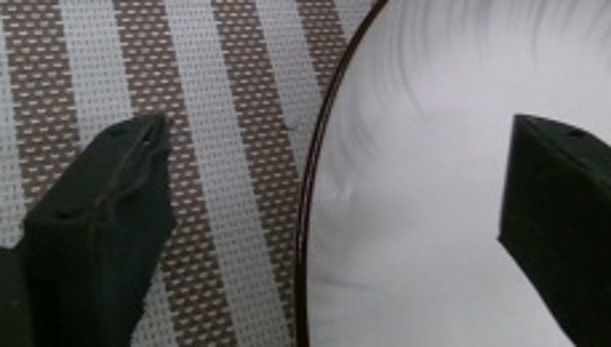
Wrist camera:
Which one is closer to the lens, the surface at column 190, row 121 or the surface at column 414, row 140, in this image?
A: the surface at column 414, row 140 B: the surface at column 190, row 121
B

What distance separates the surface at column 190, row 121 from the surface at column 222, row 262, in meters? A rough figure will do.
0.03 m

Please compute the straight-line distance between the surface at column 414, row 140 and the surface at column 580, row 158.
A: 0.06 m B: 0.03 m C: 0.01 m D: 0.14 m
A

What's the camera's distance to the surface at column 222, row 262?
A: 0.12 m B: 0.06 m C: 0.03 m D: 0.02 m
A

Depth reading at the surface at column 585, row 86?
A: 0.17 m B: 0.28 m
A

Tell me the distance from the viewpoint to the surface at column 580, row 158.
A: 0.14 m B: 0.05 m C: 0.08 m
C

How far back from the lens is the surface at column 62, row 324?
A: 0.18 m B: 0.07 m C: 0.29 m D: 0.11 m
B

Camera-to-surface at column 164, row 345 range?
A: 0.05 m B: 0.11 m C: 0.17 m D: 0.07 m
B

